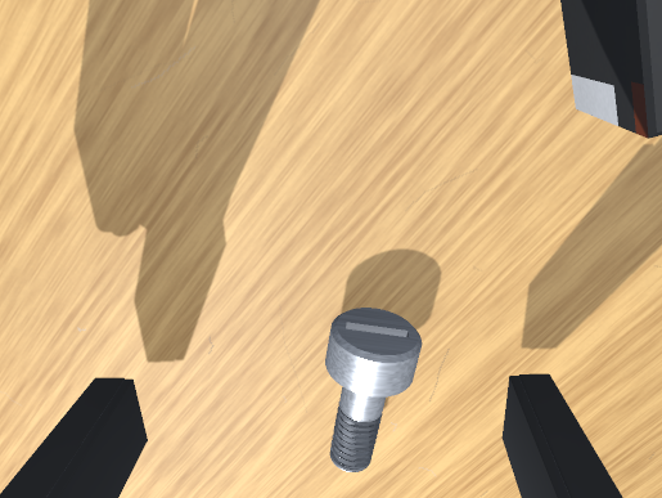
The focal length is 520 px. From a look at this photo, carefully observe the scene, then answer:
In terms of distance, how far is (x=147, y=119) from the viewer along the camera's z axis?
9.9 centimetres

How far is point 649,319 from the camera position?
0.113m

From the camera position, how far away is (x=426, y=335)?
11.7 centimetres

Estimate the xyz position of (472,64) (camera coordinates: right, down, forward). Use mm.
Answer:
(26, -34, 93)

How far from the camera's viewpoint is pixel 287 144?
0.329 feet

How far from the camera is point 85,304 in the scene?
0.117 m

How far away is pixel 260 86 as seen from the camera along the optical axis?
0.315 feet

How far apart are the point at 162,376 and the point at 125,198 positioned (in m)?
0.044

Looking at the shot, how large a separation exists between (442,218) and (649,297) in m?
0.051

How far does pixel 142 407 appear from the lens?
128 millimetres

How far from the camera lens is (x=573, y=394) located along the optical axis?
12.2 cm

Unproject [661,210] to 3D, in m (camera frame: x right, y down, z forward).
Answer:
(0.068, -0.008, 0.102)

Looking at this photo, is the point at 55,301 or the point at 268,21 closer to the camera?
the point at 268,21

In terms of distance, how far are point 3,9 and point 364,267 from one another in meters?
0.081

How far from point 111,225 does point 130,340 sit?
1.10 inches

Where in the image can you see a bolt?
(366, 368)
